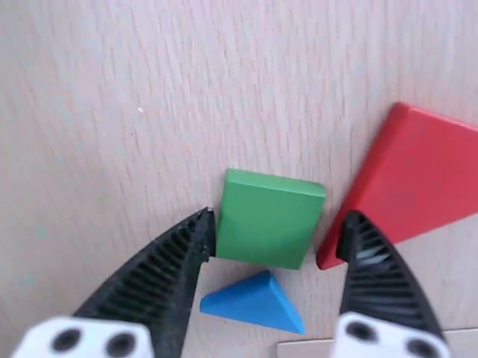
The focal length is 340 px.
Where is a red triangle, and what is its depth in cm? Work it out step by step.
Location: (415, 184)
Endpoints: (356, 177), (447, 223)
Size in pixels = sqrt((447 - 356)^2 + (223 - 177)^2) = 102 px
True size ≈ 3.8 cm
Depth = focal length * true size / size in pixels = 340 * 3.8 / 102 = 12.7 cm
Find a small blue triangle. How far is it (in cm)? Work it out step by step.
Location: (256, 300)
Endpoints: (251, 323), (262, 271)
Size in pixels = sqrt((262 - 251)^2 + (323 - 271)^2) = 53 px
True size ≈ 2.4 cm
Depth = focal length * true size / size in pixels = 340 * 2.4 / 53 = 15.4 cm
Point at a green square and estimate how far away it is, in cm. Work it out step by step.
Location: (269, 212)
Endpoints: (220, 212), (313, 228)
Size in pixels = sqrt((313 - 220)^2 + (228 - 212)^2) = 94 px
True size ≈ 3.5 cm
Depth = focal length * true size / size in pixels = 340 * 3.5 / 94 = 12.7 cm
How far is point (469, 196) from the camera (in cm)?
12.0
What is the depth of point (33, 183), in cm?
12.6
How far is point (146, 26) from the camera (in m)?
0.10
